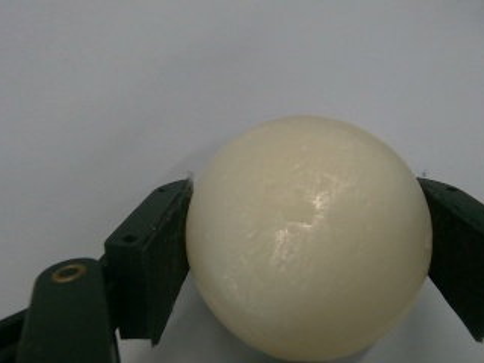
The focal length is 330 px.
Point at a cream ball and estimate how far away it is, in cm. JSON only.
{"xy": [310, 223], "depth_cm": 7.2}
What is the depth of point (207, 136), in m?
0.132
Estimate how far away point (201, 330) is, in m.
0.103
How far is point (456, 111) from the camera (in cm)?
14.1
